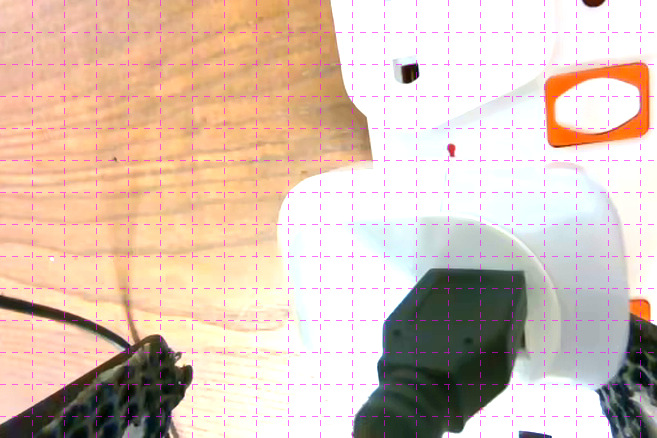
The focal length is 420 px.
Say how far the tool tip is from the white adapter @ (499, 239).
45 mm
